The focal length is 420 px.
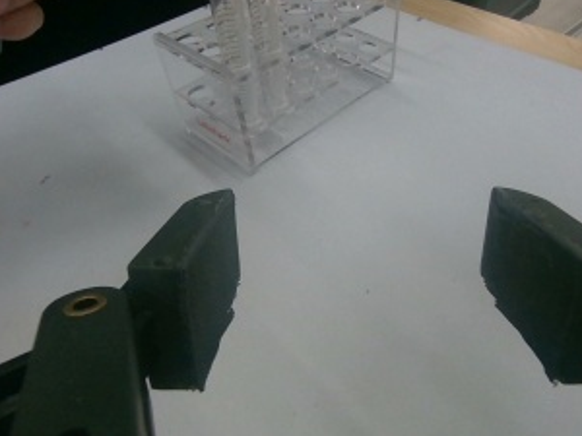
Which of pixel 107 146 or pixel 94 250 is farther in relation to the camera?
pixel 107 146

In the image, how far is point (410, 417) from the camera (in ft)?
0.574

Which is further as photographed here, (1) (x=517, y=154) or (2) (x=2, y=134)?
(2) (x=2, y=134)

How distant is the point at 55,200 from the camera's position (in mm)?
289

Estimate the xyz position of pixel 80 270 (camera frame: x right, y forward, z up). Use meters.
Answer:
(-0.117, 0.248, -0.029)

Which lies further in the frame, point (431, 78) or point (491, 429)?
point (431, 78)

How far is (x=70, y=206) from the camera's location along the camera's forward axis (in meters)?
0.284

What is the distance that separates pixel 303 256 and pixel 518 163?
0.159 meters

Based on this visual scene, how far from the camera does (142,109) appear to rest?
0.352 metres

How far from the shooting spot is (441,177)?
0.267 metres

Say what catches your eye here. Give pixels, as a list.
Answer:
- clear rack [293,62]

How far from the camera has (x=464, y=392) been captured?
178 millimetres

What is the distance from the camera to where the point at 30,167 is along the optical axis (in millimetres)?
314

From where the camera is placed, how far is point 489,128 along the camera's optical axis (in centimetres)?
29.4

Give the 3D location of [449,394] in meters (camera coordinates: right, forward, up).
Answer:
(0.070, 0.179, -0.078)

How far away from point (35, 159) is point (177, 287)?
0.299m

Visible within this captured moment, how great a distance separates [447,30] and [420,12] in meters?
0.092

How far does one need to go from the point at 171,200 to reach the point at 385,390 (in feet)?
0.570
